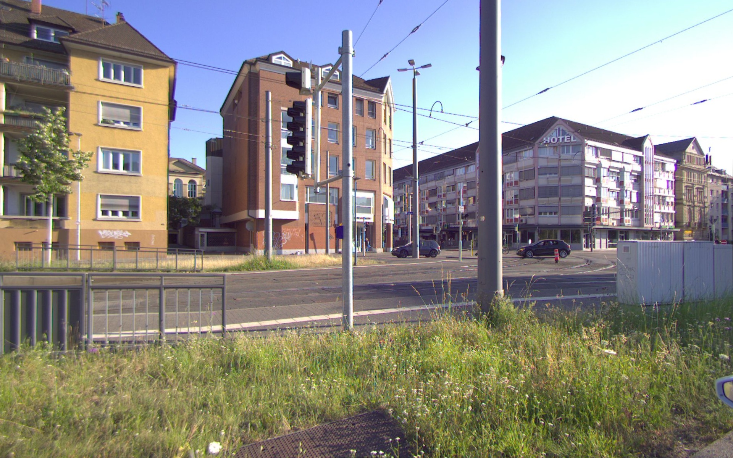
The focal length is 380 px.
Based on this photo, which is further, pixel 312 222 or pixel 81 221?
pixel 312 222

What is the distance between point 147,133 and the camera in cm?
2920

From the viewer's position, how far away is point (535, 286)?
10.3 m

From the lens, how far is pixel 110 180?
2799cm

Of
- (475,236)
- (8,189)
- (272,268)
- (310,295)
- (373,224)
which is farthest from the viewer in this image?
(373,224)

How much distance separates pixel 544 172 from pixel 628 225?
18.5 m

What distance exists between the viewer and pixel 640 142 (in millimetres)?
66488

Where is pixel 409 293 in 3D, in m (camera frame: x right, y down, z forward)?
(0.96, 1.43, 9.08)

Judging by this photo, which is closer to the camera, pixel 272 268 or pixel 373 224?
pixel 272 268

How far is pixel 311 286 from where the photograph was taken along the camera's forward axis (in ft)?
34.3

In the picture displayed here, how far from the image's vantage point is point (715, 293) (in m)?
6.53

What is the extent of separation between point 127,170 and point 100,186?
84.0 inches

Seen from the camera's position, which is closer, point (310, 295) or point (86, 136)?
point (310, 295)

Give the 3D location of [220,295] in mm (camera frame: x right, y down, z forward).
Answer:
(-3554, 1459, 9009)

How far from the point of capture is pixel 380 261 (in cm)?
2086

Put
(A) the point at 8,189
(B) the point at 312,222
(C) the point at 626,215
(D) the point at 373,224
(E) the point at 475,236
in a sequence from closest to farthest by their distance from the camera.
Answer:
(E) the point at 475,236 < (A) the point at 8,189 < (B) the point at 312,222 < (D) the point at 373,224 < (C) the point at 626,215

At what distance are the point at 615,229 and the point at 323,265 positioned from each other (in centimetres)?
6303

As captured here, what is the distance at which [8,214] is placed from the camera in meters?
25.1

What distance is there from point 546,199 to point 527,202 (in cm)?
289

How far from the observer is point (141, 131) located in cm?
2897

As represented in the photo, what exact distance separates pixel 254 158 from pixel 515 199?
1804 inches

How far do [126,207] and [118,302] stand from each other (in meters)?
24.7

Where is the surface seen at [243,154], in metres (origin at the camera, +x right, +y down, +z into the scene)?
(-11.71, -6.92, 34.93)
